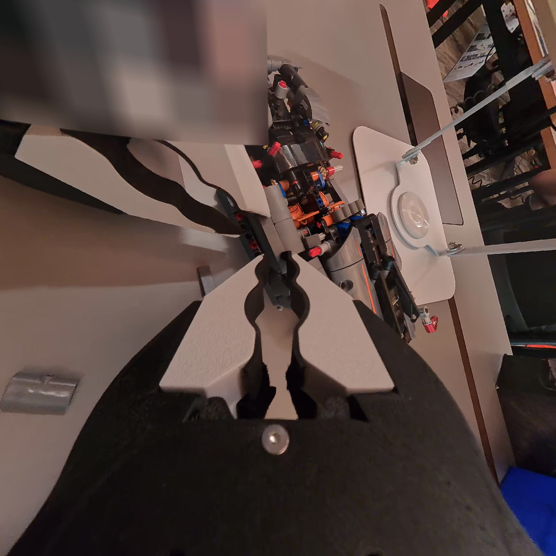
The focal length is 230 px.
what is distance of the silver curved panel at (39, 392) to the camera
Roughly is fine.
~11 centimetres
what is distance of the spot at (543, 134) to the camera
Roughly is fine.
~108 centimetres
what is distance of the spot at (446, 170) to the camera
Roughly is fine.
~40 centimetres
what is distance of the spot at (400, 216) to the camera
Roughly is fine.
~29 centimetres
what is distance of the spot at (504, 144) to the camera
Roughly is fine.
~158 centimetres
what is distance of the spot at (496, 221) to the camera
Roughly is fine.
~90 centimetres
